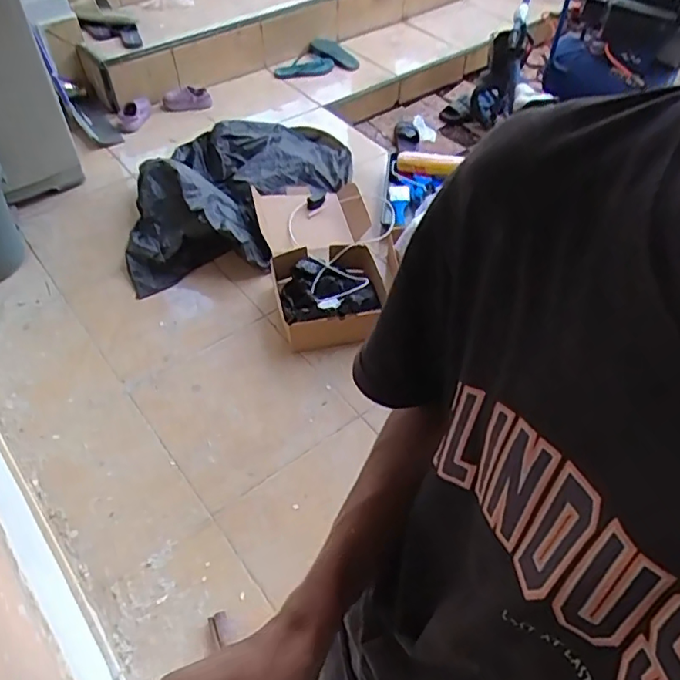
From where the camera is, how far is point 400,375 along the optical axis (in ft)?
1.322

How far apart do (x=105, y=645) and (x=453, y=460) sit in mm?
905

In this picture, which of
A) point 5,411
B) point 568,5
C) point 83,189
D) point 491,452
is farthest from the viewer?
point 568,5

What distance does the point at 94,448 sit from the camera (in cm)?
130.2

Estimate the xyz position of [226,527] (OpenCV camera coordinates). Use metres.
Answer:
(-0.233, 0.384, 1.177)

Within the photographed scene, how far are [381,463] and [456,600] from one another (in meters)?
0.124

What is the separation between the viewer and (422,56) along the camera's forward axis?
8.714 ft

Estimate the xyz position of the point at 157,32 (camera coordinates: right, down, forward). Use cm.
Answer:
(-73.1, -123.2, 230.5)

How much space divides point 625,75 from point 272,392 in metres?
1.985

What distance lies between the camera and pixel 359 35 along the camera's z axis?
8.481ft

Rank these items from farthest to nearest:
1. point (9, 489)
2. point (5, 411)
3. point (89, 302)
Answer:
1. point (89, 302)
2. point (5, 411)
3. point (9, 489)

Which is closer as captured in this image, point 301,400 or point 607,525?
point 607,525

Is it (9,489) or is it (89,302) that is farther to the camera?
(89,302)

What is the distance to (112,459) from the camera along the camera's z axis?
1273 mm

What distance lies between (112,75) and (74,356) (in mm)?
1212

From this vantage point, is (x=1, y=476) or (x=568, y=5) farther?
(x=568, y=5)

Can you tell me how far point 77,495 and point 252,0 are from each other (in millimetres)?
2266

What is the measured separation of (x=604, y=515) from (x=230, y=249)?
1501 millimetres

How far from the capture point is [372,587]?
1.401 ft

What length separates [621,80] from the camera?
2.313 meters

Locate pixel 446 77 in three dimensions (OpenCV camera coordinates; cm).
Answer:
(49.0, -121.5, 266.0)

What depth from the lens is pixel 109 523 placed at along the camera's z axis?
46.65 inches

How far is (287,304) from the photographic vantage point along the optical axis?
1.537m
